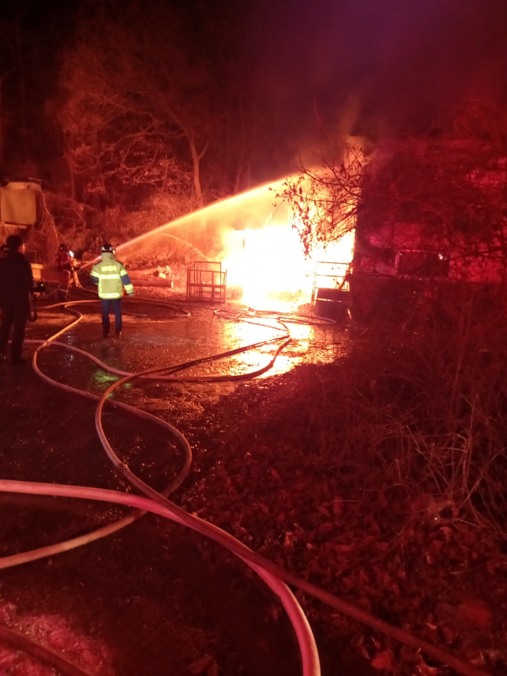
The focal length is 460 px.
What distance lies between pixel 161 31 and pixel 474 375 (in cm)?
2009

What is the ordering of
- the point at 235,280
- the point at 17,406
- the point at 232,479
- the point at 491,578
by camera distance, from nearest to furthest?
the point at 491,578 → the point at 232,479 → the point at 17,406 → the point at 235,280

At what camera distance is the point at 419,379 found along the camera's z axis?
4672mm

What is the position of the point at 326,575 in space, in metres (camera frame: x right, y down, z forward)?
(0.45, 1.47, 2.86)

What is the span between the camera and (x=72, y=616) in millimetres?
2486

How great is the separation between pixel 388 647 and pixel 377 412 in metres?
2.13

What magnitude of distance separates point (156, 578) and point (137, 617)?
0.32 m

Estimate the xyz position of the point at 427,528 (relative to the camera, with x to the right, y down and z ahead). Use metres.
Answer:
(1.21, 1.33, 3.22)

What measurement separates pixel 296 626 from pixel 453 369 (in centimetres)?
295

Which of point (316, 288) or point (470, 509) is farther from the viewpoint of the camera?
point (316, 288)

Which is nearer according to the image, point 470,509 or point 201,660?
point 201,660

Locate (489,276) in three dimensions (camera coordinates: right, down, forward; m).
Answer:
(2.24, -0.58, 4.39)

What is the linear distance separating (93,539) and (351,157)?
451 cm

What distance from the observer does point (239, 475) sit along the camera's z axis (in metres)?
3.94

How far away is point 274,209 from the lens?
22703 millimetres

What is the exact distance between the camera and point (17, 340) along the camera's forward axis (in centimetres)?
661

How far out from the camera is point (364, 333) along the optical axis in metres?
5.39

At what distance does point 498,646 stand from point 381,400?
2665mm

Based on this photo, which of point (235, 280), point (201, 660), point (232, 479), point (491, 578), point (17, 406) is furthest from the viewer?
point (235, 280)

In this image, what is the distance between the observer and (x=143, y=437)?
472 cm

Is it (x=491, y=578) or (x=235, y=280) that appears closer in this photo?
(x=491, y=578)

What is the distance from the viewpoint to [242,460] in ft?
13.8

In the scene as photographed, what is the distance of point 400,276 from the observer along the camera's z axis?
16.6 ft
